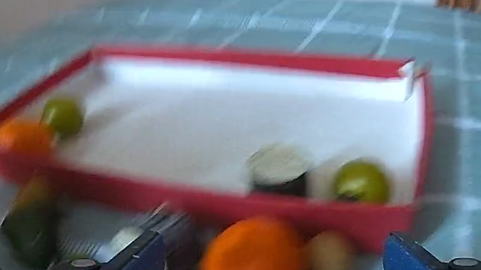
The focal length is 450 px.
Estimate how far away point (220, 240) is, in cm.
19.6
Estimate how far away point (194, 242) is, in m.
0.211
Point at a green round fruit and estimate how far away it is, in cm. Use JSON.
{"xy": [361, 180], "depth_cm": 23.5}
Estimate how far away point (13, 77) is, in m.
0.477
